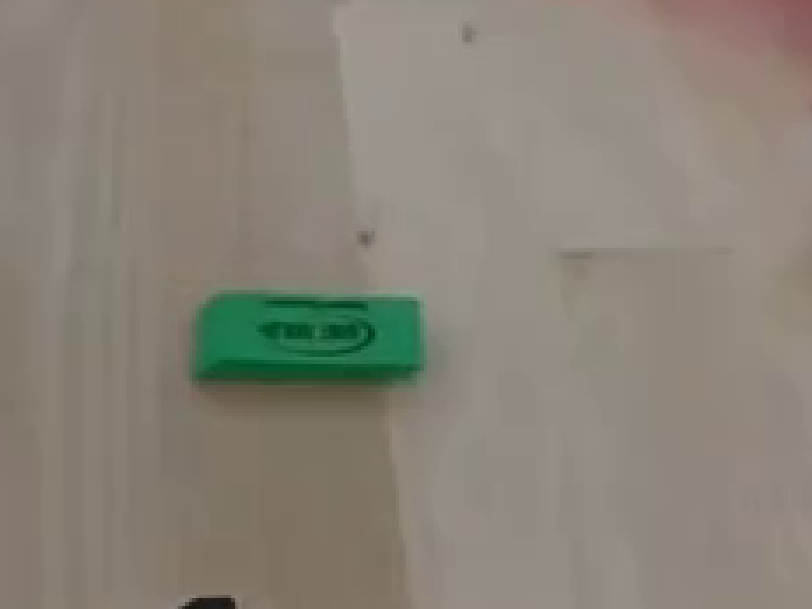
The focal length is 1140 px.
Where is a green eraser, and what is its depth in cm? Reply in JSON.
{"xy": [313, 337], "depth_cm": 24.3}
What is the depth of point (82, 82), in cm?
29.1
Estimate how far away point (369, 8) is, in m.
0.320
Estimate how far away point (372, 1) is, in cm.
32.2
